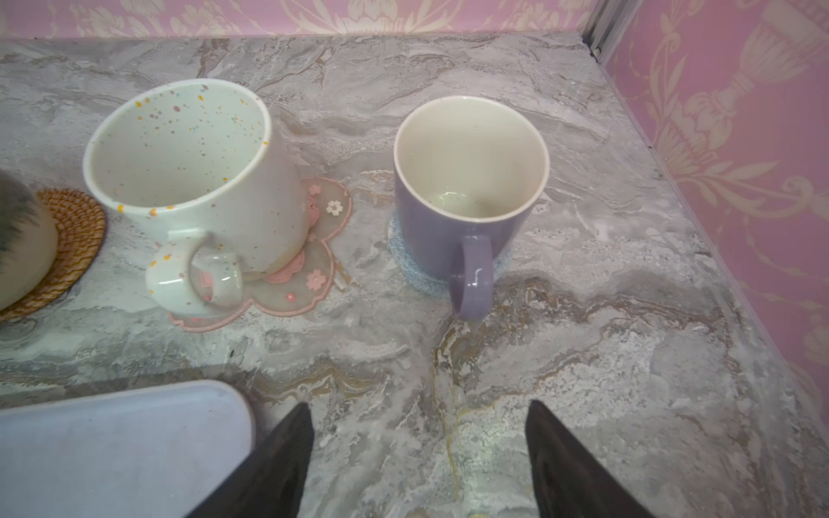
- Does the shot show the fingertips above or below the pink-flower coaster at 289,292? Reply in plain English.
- In the shot, the fingertips are below the pink-flower coaster at 289,292.
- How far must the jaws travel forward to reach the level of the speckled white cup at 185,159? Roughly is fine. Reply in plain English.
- Roughly 0.14 metres ahead of the tips.
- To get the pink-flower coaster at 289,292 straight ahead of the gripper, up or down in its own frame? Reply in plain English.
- It's down in the gripper's frame.
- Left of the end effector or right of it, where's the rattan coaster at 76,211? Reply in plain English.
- Left!
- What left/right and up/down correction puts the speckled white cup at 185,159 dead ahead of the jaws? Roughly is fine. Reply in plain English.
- About 0.16 metres left and 0.05 metres up.
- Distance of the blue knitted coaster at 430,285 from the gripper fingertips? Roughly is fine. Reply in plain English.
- I'd put it at 0.13 metres.
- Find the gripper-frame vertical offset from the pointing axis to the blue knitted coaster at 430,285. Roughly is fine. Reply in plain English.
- You'd move 0.03 metres down.
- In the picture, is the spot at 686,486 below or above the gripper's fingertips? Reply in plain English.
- In the picture, the spot at 686,486 is below the gripper's fingertips.
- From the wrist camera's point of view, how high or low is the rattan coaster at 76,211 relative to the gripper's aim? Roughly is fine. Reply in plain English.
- Estimate: 0.01 metres up.
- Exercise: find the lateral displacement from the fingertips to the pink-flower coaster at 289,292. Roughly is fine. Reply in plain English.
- Should be 0.10 metres left.
